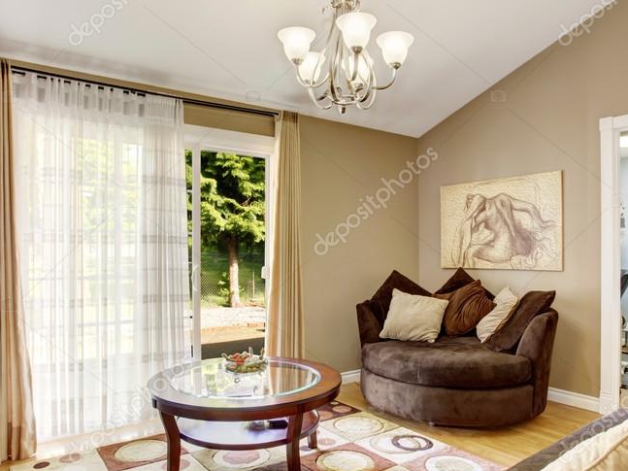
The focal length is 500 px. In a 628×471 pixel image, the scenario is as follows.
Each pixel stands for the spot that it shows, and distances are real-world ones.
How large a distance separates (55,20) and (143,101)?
76cm

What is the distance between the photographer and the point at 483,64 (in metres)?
4.10

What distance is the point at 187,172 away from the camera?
12.7ft

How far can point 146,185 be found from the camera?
11.5 ft

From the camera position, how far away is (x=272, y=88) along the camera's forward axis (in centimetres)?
393

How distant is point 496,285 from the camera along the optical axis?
14.4 feet

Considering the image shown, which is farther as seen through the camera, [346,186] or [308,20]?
[346,186]

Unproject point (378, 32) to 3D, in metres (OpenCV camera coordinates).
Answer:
(0.45, -1.43, 3.57)

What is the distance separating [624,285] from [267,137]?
4060mm

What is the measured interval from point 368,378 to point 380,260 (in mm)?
1339

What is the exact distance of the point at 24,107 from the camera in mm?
3161

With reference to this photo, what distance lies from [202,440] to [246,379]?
0.43 metres

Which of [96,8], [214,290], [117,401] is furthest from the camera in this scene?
[214,290]

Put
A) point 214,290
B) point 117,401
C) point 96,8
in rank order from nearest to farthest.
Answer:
1. point 96,8
2. point 117,401
3. point 214,290

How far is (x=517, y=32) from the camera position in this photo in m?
3.78

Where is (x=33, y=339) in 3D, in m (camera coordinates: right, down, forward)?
(-1.73, 0.64, 3.09)

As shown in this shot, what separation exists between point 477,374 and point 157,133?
277 centimetres

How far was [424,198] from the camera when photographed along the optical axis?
5105mm

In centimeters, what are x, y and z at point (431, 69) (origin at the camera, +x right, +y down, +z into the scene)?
(94, -132, 402)

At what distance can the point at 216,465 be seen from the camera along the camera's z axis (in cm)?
283

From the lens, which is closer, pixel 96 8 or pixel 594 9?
pixel 96 8

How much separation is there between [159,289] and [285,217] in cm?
118

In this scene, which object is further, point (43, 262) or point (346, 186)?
point (346, 186)
